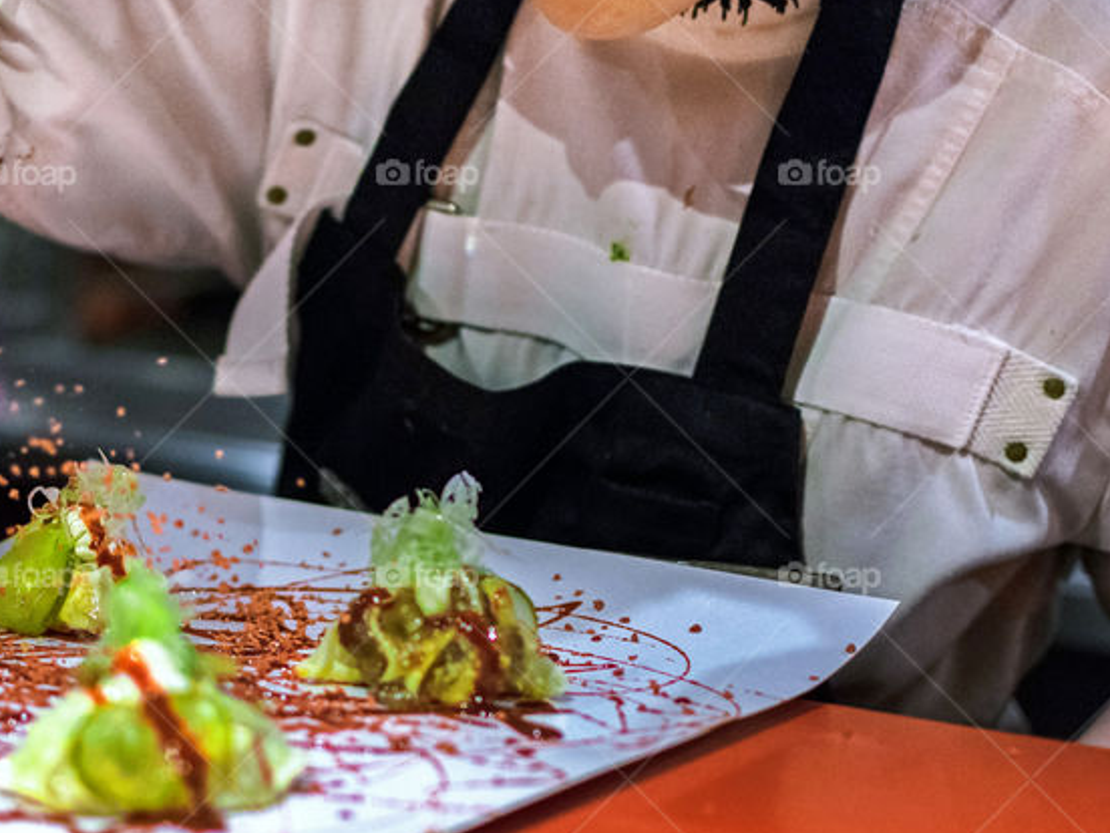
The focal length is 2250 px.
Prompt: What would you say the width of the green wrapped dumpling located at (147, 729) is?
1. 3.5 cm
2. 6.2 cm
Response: 2

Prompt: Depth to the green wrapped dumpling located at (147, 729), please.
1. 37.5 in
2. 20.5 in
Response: 2

